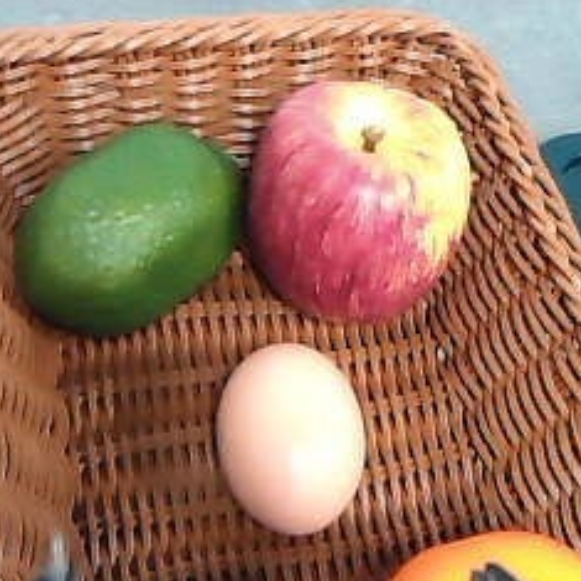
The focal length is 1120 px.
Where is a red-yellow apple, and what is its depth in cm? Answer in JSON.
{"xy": [359, 199], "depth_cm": 33.1}
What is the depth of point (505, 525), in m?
0.35
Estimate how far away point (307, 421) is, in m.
0.32
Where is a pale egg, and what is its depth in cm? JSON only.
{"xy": [292, 438], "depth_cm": 31.7}
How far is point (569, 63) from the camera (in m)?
0.49
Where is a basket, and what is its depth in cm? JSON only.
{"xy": [513, 414], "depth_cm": 35.5}
